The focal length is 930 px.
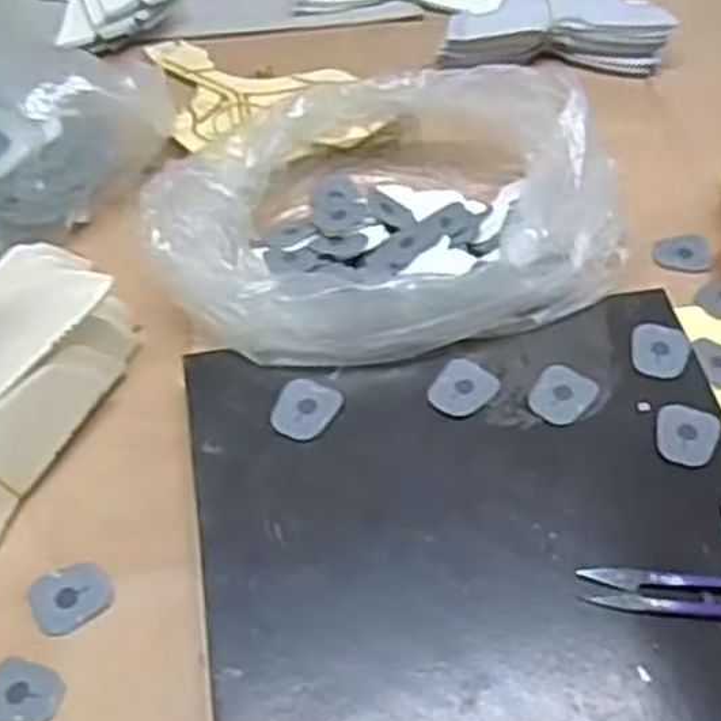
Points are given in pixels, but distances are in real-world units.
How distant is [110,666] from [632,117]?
54.9cm

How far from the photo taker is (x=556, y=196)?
571 mm

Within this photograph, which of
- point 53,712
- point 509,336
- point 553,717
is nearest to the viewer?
point 553,717

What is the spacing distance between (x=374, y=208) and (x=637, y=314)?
0.195m

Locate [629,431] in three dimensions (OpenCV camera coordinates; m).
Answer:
(0.151, 0.039, 0.509)

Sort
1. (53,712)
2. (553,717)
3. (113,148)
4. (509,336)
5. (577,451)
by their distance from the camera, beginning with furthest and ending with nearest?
(113,148) > (509,336) > (577,451) > (53,712) > (553,717)

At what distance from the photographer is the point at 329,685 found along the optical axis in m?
0.432

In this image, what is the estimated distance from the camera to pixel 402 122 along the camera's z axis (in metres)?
0.715

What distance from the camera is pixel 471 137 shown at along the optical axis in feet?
2.291

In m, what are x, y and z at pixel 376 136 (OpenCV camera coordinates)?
(0.014, -0.165, 0.713)

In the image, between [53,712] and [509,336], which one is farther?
[509,336]

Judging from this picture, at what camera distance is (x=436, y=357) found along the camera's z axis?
1.806 feet

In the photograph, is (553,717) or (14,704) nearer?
(553,717)

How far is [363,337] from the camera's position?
54.0 cm

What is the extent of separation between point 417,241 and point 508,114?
0.099 meters

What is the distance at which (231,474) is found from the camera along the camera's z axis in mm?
509

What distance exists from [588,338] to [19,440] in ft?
1.072

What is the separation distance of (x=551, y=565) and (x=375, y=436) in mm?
121

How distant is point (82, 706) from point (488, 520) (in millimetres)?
219

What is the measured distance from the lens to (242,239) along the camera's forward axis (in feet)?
1.978

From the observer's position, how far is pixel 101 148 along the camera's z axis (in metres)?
0.681

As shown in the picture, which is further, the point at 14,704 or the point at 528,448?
the point at 528,448

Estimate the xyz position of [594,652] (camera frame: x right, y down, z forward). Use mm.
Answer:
(112, 140, 428)
